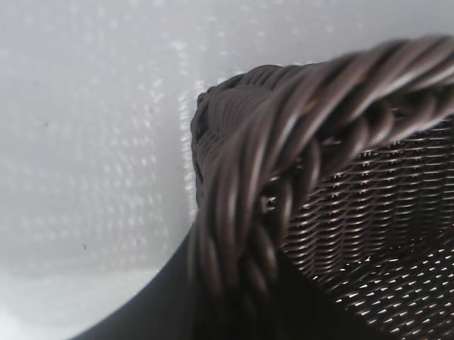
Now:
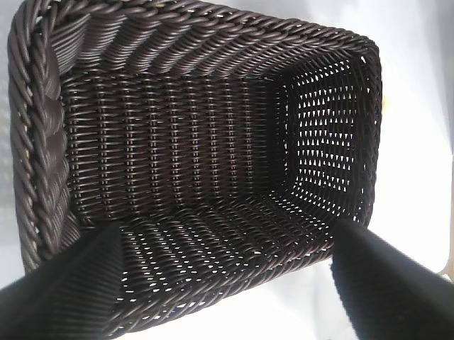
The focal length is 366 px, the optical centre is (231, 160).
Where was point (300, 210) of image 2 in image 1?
out of view
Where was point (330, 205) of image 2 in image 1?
out of view
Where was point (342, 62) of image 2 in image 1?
out of view
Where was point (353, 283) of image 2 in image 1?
on the gripper
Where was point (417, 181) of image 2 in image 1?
out of view
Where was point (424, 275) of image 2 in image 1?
on the gripper
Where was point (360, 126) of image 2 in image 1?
out of view
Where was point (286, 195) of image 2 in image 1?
out of view
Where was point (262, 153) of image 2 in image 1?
out of view
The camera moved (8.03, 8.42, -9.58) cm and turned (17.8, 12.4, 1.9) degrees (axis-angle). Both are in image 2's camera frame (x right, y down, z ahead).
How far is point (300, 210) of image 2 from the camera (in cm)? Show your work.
Same point in image 1: out of view, so can't triangulate
Depth ≈ 35.5 cm
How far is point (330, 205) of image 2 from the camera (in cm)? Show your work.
Same point in image 1: out of view, so can't triangulate
Depth ≈ 34.5 cm
